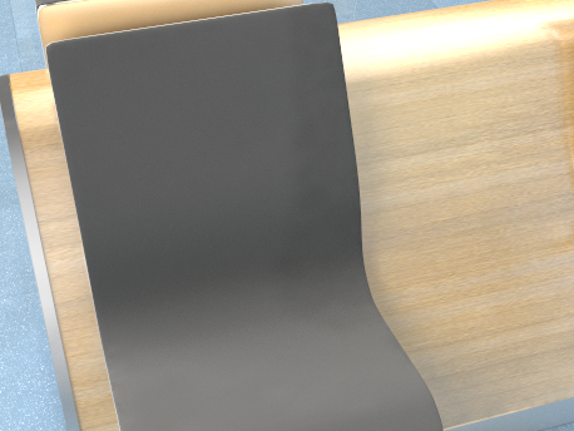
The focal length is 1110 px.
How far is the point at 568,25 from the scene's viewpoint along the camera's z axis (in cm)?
210

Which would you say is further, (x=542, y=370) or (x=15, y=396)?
(x=15, y=396)

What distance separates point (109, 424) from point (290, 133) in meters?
0.63

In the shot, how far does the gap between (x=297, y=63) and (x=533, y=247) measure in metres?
0.63

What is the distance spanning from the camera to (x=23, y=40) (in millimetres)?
3931

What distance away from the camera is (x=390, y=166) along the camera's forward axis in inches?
81.4

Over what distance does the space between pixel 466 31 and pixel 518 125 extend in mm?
207

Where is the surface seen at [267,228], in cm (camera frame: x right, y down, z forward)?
(-3, 2, 197)

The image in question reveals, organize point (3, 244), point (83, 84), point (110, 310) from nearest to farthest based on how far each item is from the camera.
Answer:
point (83, 84) → point (110, 310) → point (3, 244)

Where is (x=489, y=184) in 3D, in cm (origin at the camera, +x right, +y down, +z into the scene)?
(39, -6, 212)

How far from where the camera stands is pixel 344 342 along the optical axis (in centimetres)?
194

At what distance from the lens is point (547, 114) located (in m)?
2.12

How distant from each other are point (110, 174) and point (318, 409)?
1.71 ft

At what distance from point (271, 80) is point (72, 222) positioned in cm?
42

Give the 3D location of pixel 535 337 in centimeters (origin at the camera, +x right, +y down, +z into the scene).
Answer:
(50, 25, 222)

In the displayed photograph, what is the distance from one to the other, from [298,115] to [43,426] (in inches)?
36.2

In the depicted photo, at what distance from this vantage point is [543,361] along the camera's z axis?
2.24 m

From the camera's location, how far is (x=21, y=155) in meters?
1.91

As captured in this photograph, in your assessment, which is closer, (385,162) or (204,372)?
(204,372)

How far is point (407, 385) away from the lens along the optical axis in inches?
71.5

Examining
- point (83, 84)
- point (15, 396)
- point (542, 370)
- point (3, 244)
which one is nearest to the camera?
point (83, 84)

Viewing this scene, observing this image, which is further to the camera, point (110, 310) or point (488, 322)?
point (488, 322)

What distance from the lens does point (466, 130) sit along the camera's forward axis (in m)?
2.09
